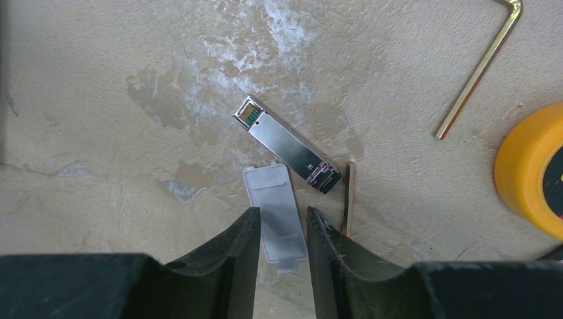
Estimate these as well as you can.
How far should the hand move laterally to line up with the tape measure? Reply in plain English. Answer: My estimate is 3.7 inches to the right.
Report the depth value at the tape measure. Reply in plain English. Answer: 4.3 inches from the camera.
